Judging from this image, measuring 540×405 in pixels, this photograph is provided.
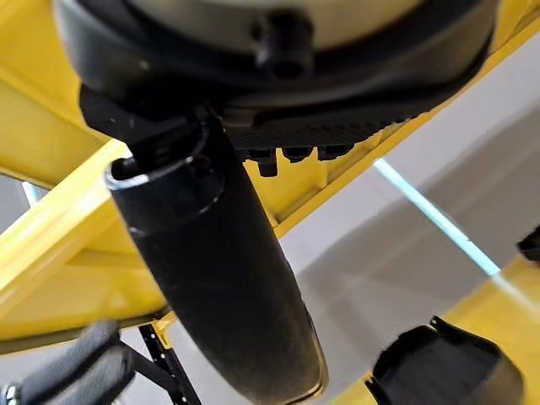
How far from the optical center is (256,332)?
78 millimetres

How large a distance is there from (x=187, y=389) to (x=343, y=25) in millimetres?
797

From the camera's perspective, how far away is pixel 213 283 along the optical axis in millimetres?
66

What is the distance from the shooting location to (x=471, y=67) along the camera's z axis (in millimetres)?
55

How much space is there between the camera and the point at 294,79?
5.0 centimetres

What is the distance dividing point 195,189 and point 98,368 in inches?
5.03

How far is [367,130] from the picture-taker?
0.069 meters

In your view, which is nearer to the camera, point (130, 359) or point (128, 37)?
point (128, 37)

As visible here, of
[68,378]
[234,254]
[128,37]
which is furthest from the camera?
[68,378]

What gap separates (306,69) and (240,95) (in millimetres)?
14

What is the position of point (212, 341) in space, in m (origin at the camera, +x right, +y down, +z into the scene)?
(-0.017, 0.039, 0.077)

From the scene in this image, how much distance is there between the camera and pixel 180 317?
0.073m

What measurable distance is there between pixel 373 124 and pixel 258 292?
5.4cm

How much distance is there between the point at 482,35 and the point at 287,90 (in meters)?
0.041

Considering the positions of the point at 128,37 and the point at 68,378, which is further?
the point at 68,378

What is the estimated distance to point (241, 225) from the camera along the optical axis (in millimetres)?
63

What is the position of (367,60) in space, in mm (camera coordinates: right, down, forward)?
(19, -28, 48)

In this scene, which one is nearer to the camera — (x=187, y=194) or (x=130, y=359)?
(x=187, y=194)

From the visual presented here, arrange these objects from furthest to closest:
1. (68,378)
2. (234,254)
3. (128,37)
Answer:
(68,378), (234,254), (128,37)

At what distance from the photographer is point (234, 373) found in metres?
0.087

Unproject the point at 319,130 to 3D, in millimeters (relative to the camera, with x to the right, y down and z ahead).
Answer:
(13, -22, 68)

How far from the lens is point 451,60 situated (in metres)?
0.052

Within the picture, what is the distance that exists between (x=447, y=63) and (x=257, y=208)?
5.2 centimetres
